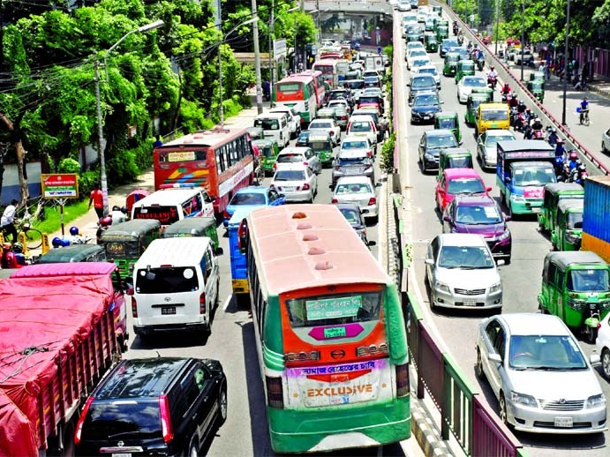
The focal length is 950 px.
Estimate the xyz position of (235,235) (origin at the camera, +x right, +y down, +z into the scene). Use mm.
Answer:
(-1687, 160, 23104)

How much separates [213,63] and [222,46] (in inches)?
77.0

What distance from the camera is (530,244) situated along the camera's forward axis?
29.9 m

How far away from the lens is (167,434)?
41.6 ft

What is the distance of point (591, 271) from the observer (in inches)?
813

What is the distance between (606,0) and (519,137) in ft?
77.6

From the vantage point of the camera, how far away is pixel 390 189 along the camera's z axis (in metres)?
40.4

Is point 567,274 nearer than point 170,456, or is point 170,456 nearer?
point 170,456

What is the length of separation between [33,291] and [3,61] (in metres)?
21.8

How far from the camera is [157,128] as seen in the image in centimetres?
5837

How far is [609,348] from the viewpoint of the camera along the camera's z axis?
17.6 meters

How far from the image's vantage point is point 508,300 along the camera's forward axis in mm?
23829

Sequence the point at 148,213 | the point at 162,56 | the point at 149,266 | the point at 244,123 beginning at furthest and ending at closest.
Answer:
the point at 244,123, the point at 162,56, the point at 148,213, the point at 149,266

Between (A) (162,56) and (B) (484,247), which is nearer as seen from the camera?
(B) (484,247)

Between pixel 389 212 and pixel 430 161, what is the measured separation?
8.94 metres

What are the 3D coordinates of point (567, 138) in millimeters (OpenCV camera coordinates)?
(12476, -4306, 45363)

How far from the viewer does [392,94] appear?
65.2 m

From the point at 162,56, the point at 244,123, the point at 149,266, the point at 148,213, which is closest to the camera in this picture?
the point at 149,266

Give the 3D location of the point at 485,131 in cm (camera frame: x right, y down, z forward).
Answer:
(863, -463, 4573)

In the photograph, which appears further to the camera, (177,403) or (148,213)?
(148,213)

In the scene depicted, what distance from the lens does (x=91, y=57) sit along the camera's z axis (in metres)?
36.4

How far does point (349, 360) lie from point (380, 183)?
96.7 ft

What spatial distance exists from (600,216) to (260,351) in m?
12.3
